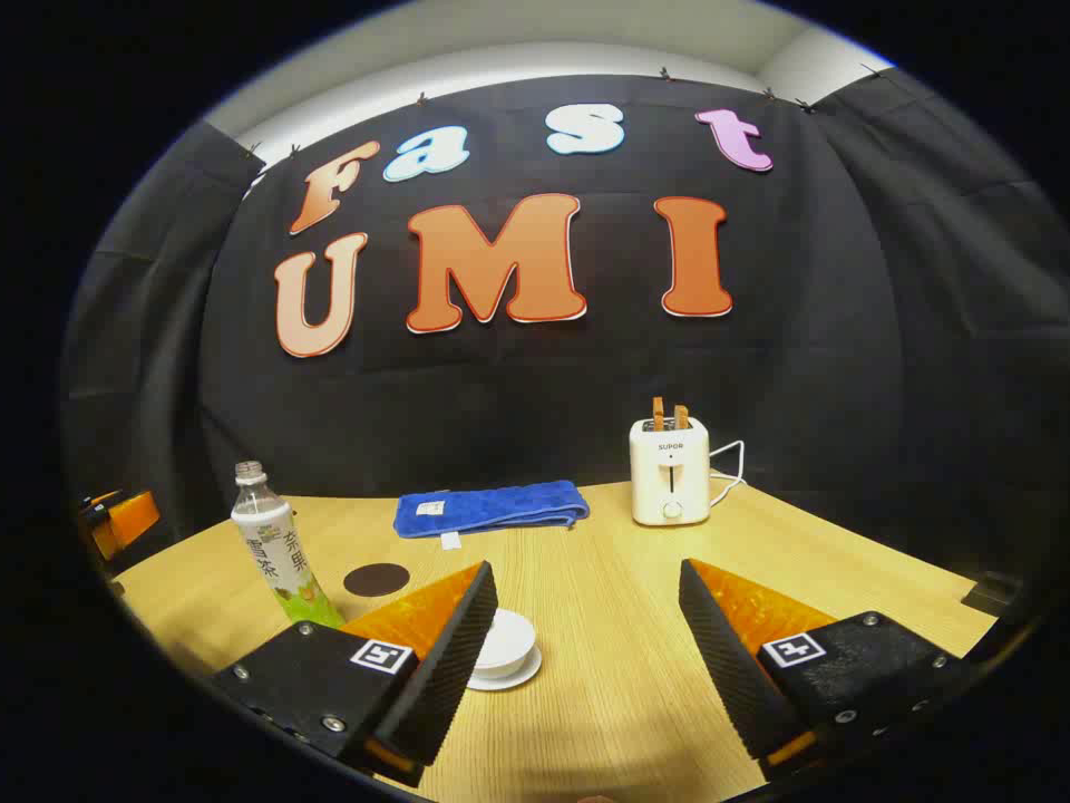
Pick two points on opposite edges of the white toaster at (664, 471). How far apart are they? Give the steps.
Actual size ≈ 12.1 cm
Edges: (631, 471), (709, 471)
Size in pixels = 709 - 631 = 78 px
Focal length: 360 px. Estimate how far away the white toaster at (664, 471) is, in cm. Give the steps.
Distance from the camera = focal length × actual size / size in pixels = 360 × 12.1 / 78 = 55.8 cm
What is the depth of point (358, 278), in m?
0.64
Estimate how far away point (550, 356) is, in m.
0.71
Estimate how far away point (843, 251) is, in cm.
58.9
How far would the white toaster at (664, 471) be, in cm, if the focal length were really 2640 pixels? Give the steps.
Distance from the camera = focal length × actual size / size in pixels = 2640 × 12.1 / 78 = 409.5 cm
